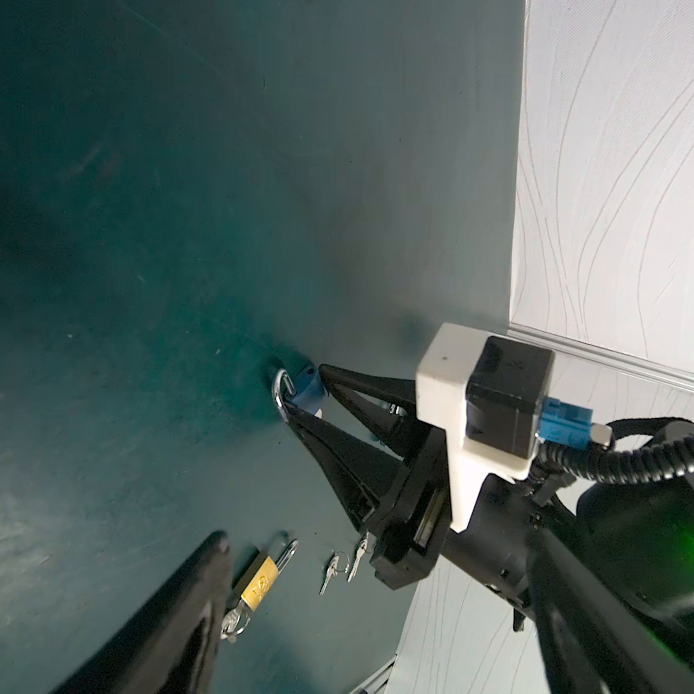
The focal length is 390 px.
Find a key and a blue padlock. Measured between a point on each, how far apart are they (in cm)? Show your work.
Key: at (358, 555), depth ~ 41.1 cm
Blue padlock: at (309, 396), depth ~ 23.0 cm
Gap in the image plane ~ 18.6 cm
Depth gap = 41.1 - 23.0 = 18.1 cm
Total distance = sqrt(gap in the image plane**2 + depth gap**2) = sqrt(18.6**2 + 18.1**2) = 26.0 cm
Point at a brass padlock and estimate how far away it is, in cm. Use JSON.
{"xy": [251, 589], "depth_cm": 23.2}
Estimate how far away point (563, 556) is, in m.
0.083
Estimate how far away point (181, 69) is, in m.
0.128
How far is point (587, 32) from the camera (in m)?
0.440
